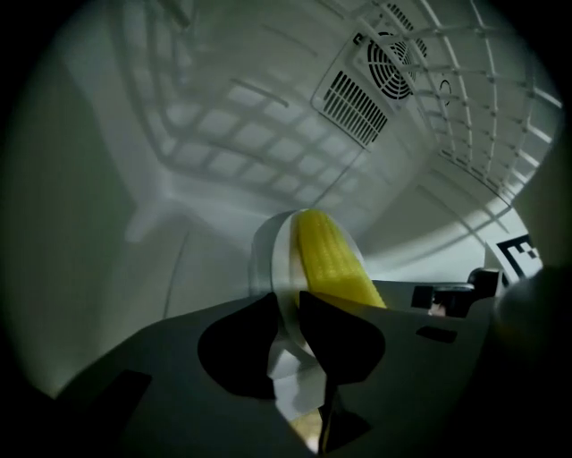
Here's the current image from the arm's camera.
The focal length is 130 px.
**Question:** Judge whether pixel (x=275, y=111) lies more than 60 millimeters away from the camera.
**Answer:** yes

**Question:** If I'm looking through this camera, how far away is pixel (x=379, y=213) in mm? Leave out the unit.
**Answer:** 234

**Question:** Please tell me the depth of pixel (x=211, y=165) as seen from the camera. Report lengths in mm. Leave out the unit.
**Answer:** 134

